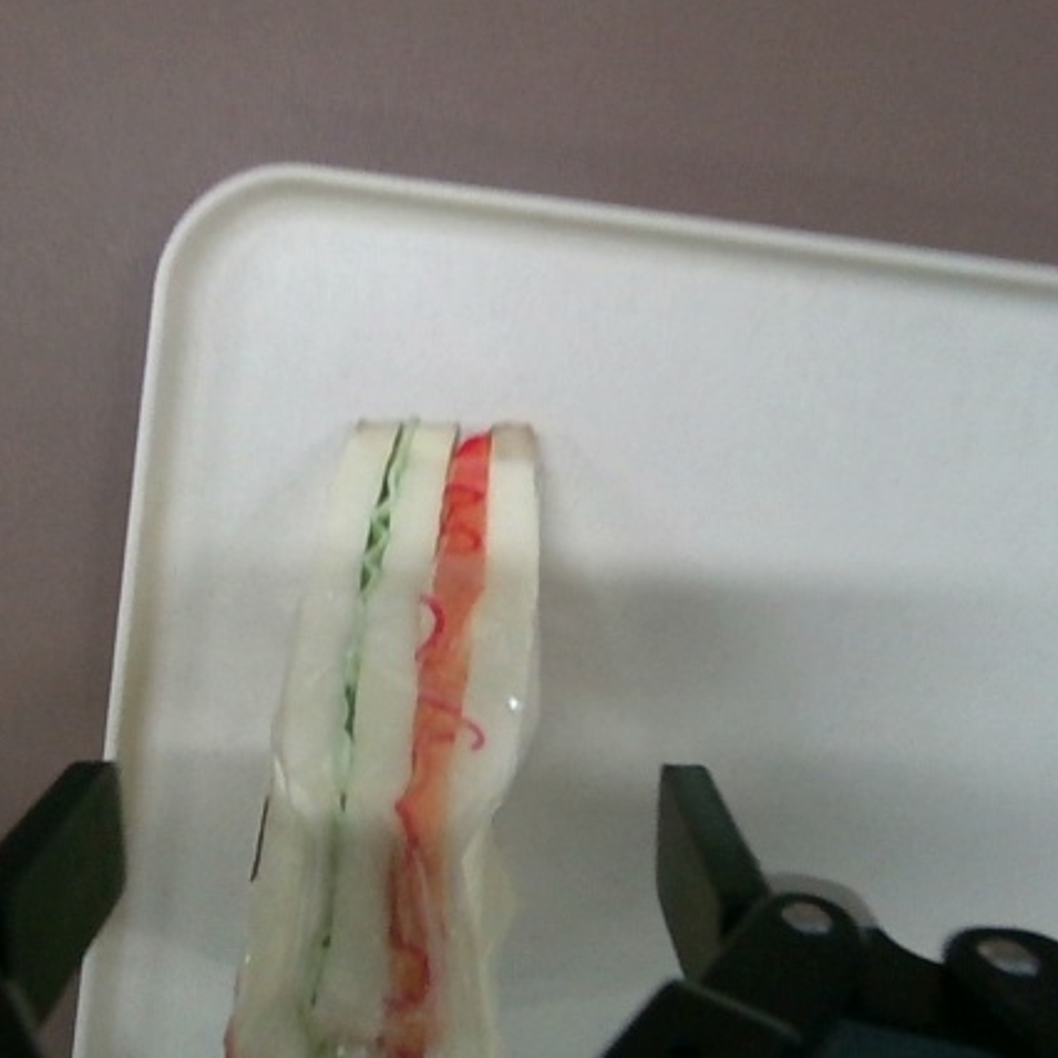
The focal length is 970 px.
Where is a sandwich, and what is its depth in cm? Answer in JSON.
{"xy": [406, 736], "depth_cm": 19.3}
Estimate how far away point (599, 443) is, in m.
0.250
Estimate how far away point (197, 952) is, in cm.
25.4
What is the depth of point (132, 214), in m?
0.248
